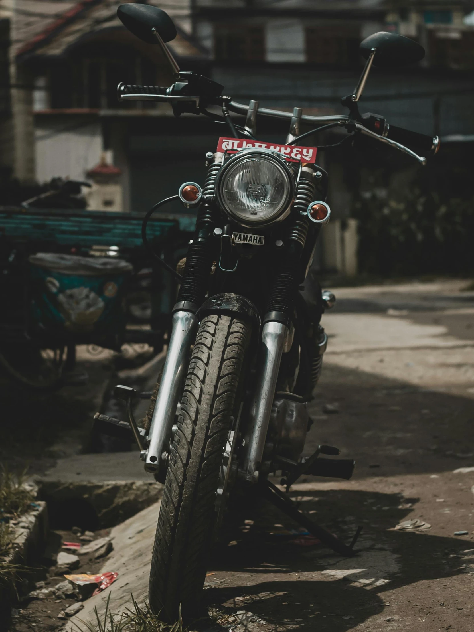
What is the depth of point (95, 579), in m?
6.05
